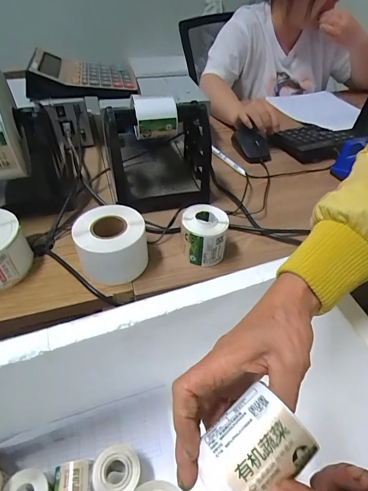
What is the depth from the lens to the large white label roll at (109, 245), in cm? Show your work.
Opposite edges: (110, 204), (110, 285)
Real span across the view: about 10.4 cm
Span in the image = 285 - 204 = 81 px
Focal length: about 320 px
Distance from the camera = focal length * real span / span in the image = 320 * 10.4 / 81 = 41.1 cm
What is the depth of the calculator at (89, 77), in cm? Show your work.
Opposite edges: (25, 75), (133, 72)
Real span across the view: about 19.8 cm
Span in the image = sqrt((133 - 25)^2 + (75 - 72)^2) = 108 px
Distance from the camera = focal length * real span / span in the image = 320 * 19.8 / 108 = 58.7 cm
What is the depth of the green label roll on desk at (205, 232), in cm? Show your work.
Opposite edges: (205, 204), (205, 267)
Real span across the view: about 8.4 cm
Span in the image = 267 - 204 = 63 px
Distance from the camera = focal length * real span / span in the image = 320 * 8.4 / 63 = 42.7 cm
